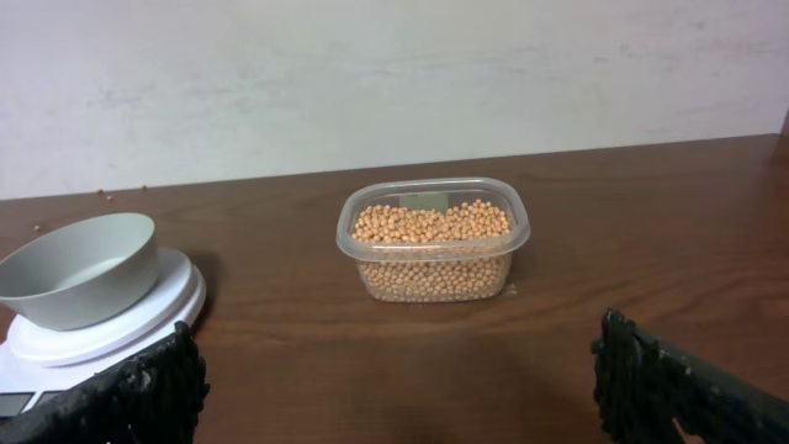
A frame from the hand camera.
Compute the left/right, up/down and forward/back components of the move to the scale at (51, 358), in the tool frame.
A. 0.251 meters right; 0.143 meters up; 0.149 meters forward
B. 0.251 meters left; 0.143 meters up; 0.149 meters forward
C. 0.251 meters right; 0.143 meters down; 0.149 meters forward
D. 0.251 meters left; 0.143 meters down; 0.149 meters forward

D. 0.251 meters left; 0.143 meters down; 0.149 meters forward

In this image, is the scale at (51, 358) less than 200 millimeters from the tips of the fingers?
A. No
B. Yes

A. No

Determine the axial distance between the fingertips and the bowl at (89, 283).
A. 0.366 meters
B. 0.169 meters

B. 0.169 meters

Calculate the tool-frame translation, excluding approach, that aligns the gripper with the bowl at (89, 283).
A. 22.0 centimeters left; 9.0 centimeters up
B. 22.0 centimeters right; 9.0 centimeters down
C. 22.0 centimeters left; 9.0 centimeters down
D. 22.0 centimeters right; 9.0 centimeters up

C. 22.0 centimeters left; 9.0 centimeters down

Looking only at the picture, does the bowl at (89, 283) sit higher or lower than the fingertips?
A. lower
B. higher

B. higher

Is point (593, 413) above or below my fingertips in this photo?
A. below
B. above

A. below

